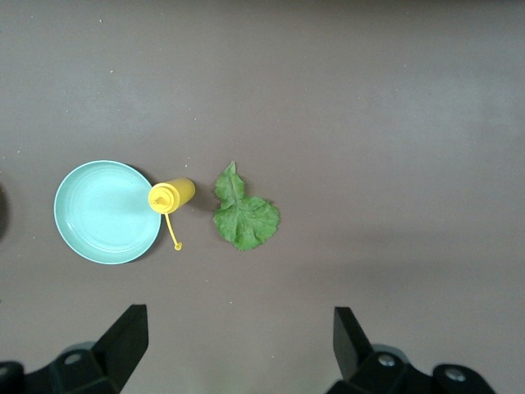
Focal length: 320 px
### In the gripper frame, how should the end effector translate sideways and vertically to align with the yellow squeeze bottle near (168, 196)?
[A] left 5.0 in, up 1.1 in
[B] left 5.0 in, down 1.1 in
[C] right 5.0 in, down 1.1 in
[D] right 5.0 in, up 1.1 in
A

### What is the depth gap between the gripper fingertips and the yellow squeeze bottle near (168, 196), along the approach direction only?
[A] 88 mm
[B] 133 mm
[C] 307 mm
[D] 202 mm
C

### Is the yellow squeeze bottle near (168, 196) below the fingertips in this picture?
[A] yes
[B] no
B

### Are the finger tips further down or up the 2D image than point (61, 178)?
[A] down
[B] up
A

